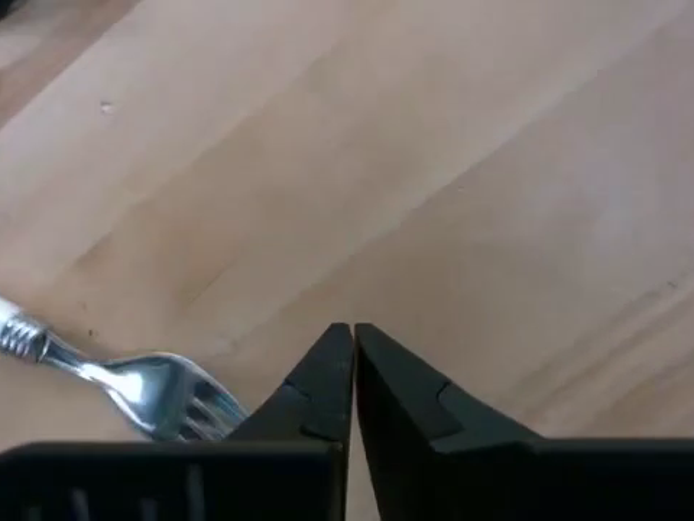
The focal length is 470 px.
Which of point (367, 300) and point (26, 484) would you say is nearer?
point (26, 484)

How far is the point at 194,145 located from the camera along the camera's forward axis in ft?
0.388

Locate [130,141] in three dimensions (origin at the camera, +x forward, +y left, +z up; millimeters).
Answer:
(120, 57, 32)

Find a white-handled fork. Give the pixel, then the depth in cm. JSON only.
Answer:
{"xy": [5, 332], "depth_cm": 11.8}

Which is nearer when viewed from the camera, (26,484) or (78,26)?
(26,484)

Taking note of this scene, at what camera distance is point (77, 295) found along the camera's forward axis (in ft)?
0.400

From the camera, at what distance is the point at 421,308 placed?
0.115 metres

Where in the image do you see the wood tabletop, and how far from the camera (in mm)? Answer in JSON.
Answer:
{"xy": [453, 159], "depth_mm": 113}

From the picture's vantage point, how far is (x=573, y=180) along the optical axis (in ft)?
0.365

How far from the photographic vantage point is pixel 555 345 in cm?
11.2

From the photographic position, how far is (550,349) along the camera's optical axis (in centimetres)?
11.2

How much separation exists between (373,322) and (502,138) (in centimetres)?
5.3

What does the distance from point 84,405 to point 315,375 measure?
0.084 meters

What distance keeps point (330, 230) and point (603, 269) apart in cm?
6.4

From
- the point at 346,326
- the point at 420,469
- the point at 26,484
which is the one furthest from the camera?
the point at 346,326

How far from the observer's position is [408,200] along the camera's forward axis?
0.375 feet

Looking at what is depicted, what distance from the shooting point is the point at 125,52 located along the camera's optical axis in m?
0.119

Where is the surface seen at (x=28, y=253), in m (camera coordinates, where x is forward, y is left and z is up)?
(0.123, 0.089, 0.002)

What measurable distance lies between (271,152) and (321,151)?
0.013m
